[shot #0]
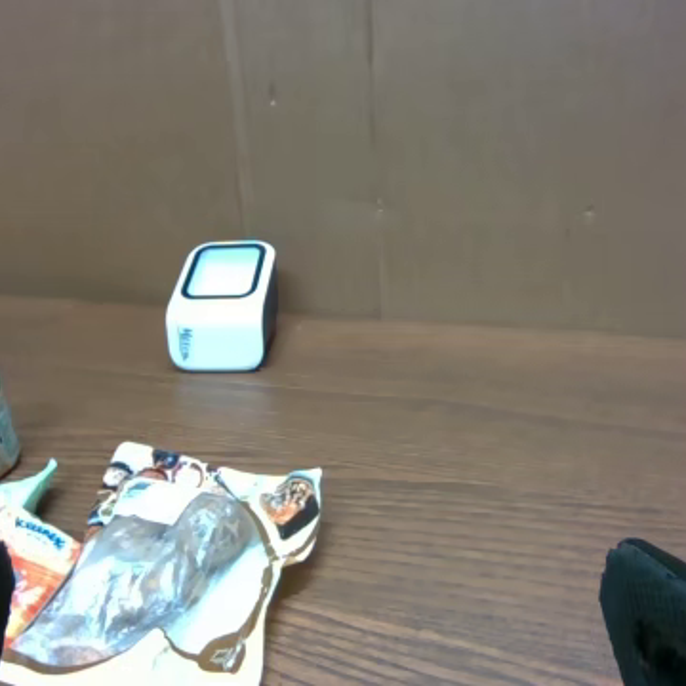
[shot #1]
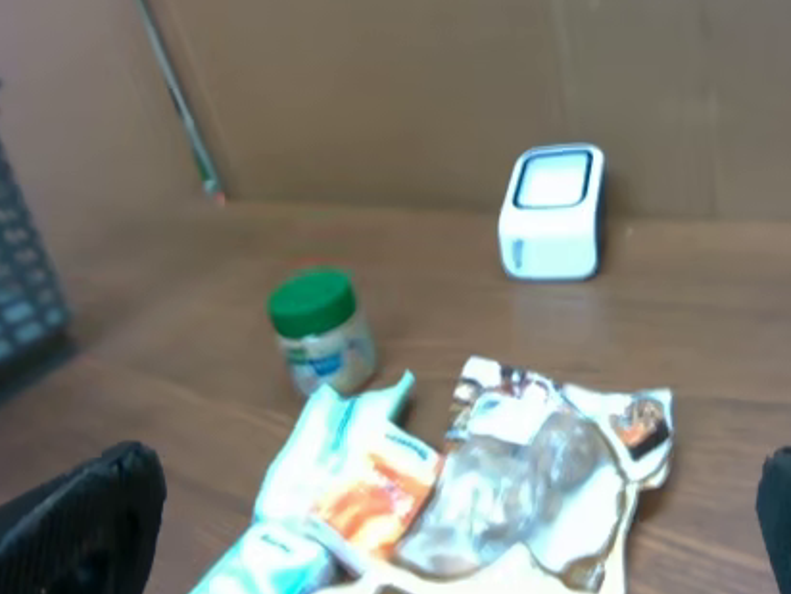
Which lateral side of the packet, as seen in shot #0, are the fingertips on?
right
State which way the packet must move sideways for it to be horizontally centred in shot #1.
right
